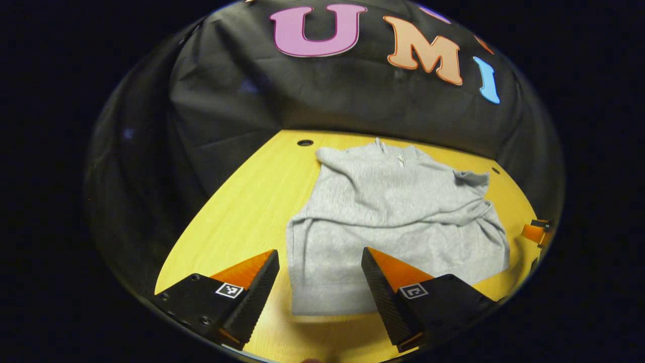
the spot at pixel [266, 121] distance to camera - 55 cm.
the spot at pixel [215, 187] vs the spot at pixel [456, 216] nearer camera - The spot at pixel [456, 216].
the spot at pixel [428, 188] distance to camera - 28 cm.
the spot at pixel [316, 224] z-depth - 24 cm.
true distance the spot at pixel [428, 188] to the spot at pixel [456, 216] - 9 cm.
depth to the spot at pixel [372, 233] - 22 cm.
